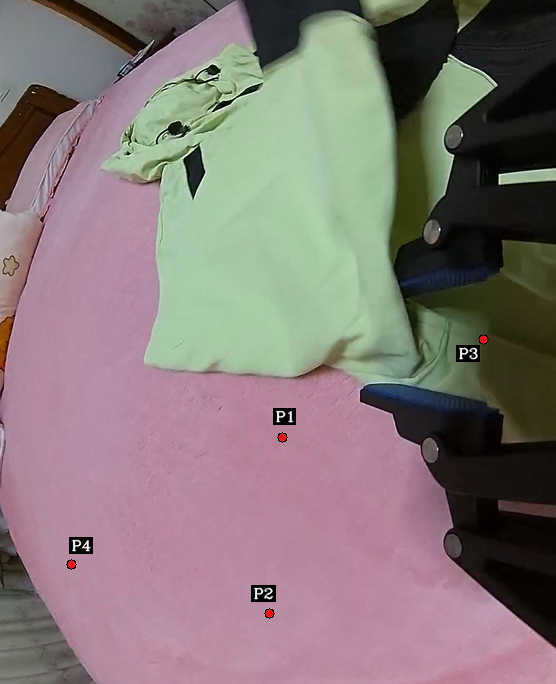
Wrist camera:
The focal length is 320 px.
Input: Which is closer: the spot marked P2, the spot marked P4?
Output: the spot marked P2
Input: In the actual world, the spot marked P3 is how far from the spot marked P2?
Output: 193 mm
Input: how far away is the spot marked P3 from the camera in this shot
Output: 108 mm
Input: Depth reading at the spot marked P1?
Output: 166 mm
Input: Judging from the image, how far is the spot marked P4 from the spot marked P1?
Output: 448 mm
